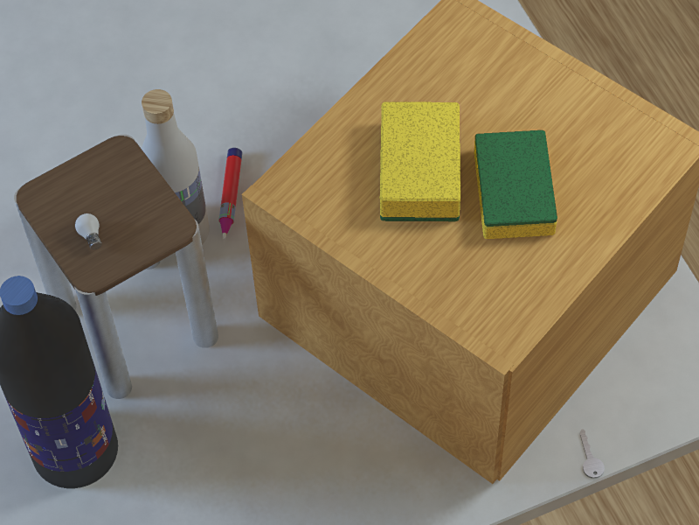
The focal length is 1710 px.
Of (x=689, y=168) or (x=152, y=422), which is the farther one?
(x=152, y=422)

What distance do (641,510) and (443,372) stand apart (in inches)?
41.07

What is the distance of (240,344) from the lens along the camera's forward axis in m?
1.797

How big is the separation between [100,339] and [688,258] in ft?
4.491

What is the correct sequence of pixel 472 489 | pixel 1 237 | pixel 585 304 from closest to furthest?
pixel 585 304 → pixel 472 489 → pixel 1 237

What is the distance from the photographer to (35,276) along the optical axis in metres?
1.848

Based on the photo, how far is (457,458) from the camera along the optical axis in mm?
1718

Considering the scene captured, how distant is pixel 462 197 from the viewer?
5.292 feet

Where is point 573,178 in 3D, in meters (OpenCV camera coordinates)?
(0.213, -0.080, 1.622)

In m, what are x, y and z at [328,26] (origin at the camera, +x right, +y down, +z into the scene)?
(-0.024, -0.279, 2.023)

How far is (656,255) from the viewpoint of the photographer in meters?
1.713

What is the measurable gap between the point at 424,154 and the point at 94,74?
1.816 ft

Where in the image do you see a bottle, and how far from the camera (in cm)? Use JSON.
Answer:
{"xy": [53, 387], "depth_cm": 153.8}

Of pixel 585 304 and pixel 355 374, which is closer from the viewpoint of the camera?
pixel 585 304

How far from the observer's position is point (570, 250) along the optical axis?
157.9 centimetres

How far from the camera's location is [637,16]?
3045 millimetres

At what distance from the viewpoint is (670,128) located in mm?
1649

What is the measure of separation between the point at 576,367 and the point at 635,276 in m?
0.109
